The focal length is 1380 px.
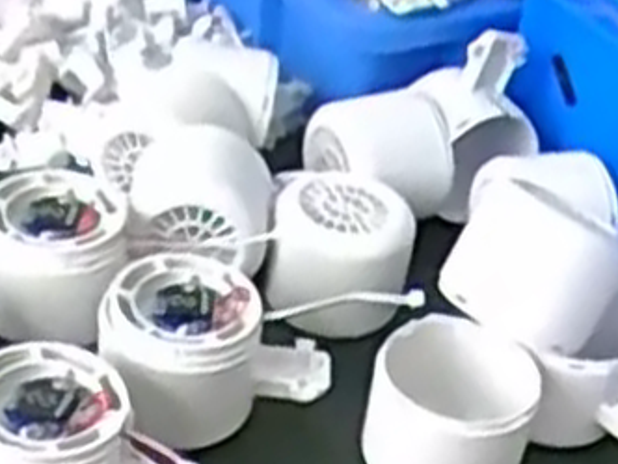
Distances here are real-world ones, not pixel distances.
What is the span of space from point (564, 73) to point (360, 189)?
124 millimetres

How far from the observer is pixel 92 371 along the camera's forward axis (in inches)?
18.05

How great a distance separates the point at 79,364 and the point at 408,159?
0.200m

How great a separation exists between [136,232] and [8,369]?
9.9cm

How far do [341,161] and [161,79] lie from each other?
8.8 centimetres

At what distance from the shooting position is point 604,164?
0.606m

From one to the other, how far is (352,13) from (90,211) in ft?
0.601

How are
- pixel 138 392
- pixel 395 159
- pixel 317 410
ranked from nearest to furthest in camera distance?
pixel 138 392 < pixel 317 410 < pixel 395 159

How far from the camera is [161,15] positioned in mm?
719

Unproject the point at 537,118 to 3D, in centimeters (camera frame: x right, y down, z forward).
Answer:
(10.4, -5.2, 64.3)

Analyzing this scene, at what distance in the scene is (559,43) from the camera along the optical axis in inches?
25.00

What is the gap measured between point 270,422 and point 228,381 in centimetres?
3.3

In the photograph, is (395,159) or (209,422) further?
(395,159)

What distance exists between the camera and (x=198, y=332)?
0.488 meters

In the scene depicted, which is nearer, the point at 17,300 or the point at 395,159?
the point at 17,300

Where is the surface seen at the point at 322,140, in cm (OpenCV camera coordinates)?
(0.6, -4.0, 61.8)

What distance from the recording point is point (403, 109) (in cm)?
61.9

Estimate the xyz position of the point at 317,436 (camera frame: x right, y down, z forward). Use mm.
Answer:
(3, 76, 513)

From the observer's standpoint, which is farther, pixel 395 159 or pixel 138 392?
pixel 395 159

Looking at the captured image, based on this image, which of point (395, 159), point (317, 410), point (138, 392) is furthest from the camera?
point (395, 159)

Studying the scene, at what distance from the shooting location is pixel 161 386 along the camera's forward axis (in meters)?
0.468

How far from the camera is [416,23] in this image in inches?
24.88

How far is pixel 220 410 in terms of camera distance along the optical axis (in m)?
0.496
